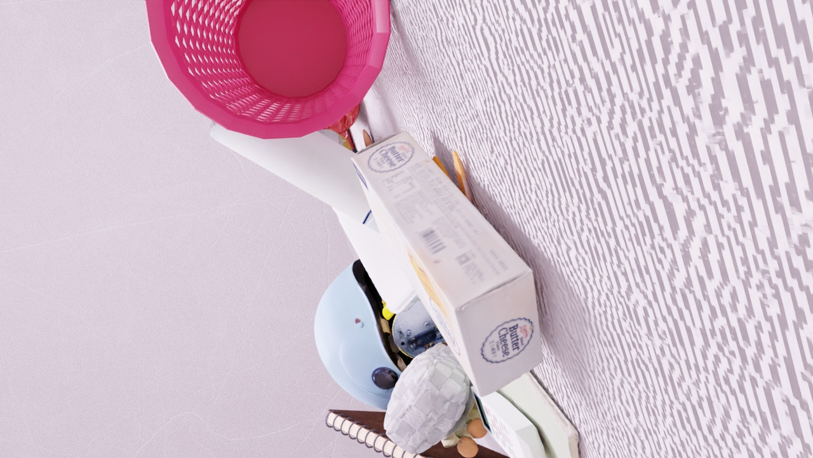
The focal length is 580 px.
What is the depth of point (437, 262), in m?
0.434
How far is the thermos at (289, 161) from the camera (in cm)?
64.7
